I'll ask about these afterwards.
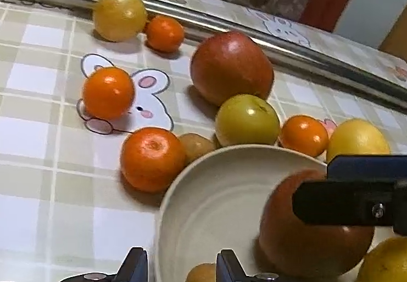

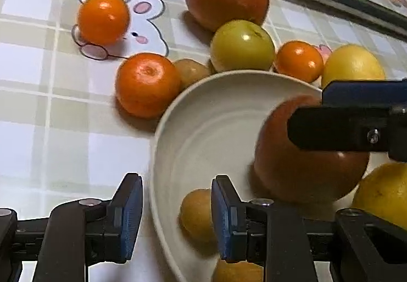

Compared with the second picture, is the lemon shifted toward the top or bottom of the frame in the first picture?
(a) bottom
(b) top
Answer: (a) bottom
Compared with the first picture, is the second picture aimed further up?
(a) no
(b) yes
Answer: (a) no
